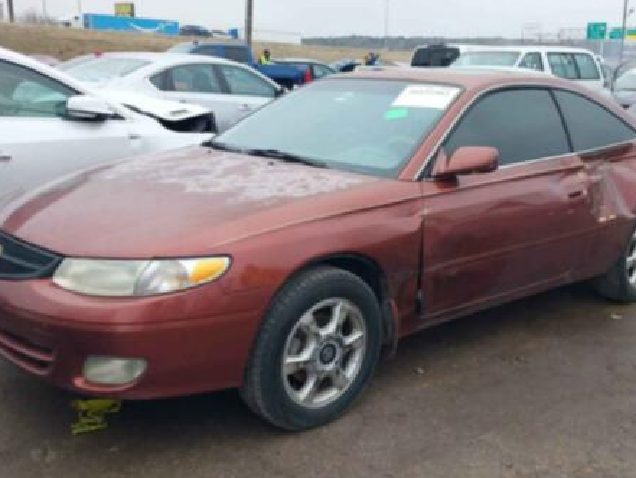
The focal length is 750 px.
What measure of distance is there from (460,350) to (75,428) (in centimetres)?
205

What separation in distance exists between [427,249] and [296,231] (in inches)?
29.7

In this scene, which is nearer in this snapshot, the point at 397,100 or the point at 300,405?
the point at 300,405

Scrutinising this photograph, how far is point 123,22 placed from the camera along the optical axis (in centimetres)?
7277

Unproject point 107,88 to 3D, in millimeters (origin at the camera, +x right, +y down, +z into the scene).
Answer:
(-2147, -1531, 7790)

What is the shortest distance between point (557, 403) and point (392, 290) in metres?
0.97

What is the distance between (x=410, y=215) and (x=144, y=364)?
136cm

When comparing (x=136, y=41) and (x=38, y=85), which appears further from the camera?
(x=136, y=41)

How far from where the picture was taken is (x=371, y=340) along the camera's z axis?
132 inches

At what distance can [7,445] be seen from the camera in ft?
10.1

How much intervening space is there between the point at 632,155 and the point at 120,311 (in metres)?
3.45

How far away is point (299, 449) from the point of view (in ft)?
10.1

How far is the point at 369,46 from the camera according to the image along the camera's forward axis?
74.3 metres

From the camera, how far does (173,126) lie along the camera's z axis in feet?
20.7

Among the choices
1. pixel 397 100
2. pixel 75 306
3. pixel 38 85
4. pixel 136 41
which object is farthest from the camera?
pixel 136 41

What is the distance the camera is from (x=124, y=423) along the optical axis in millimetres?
3263

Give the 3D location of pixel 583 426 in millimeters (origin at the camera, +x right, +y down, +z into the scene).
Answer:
(1188, 839, 3329)

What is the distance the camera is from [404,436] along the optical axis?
10.5ft

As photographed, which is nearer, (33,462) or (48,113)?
(33,462)

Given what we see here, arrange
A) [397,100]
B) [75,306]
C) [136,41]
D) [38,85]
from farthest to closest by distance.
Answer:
[136,41], [38,85], [397,100], [75,306]

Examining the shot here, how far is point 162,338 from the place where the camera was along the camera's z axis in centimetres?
275

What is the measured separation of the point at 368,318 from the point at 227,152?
53.1 inches

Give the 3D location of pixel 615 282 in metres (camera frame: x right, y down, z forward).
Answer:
(1.92, 0.28, 4.81)
